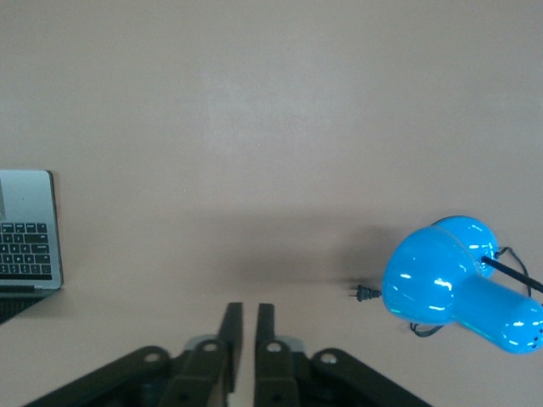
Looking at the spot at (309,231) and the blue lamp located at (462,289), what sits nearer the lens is the blue lamp located at (462,289).
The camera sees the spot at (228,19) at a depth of 20 inches.
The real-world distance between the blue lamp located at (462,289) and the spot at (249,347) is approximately 16 inches.
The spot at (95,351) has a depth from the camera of 24 inches.
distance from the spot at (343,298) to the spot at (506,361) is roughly 13 inches
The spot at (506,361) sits 24 inches from the camera.
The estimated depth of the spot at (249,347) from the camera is 24 inches.
